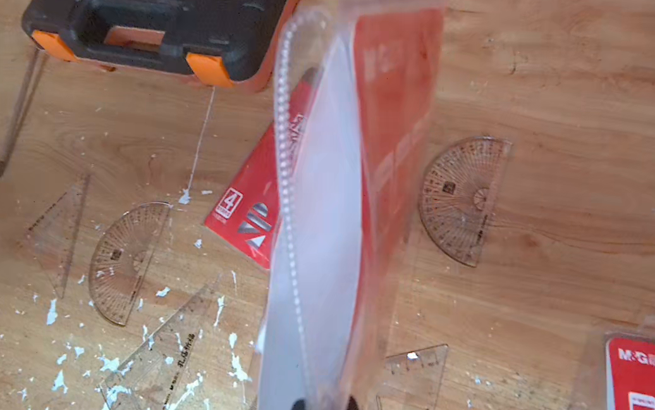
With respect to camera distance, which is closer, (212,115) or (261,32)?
(261,32)

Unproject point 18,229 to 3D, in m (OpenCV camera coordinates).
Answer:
(-0.291, 0.021, 0.400)

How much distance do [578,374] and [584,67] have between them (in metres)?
0.218

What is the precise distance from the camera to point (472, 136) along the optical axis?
33.8cm

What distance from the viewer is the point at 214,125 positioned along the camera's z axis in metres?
0.396

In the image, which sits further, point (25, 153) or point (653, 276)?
point (25, 153)

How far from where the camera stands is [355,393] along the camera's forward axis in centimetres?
29.4

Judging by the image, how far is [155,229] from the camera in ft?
1.214

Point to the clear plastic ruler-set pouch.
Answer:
(323, 204)

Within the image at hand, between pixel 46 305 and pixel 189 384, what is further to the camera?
pixel 46 305

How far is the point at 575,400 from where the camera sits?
0.266 meters

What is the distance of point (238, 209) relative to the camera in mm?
360

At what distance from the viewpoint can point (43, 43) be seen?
42.3 centimetres

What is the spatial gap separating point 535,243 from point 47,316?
0.393 metres

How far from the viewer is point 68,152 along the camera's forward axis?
42.0 cm

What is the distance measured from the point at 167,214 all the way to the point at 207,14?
16.9 cm

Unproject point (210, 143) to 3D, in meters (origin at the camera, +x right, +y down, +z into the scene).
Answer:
(-0.108, -0.053, 0.389)

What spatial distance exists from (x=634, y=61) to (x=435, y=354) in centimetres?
26.4
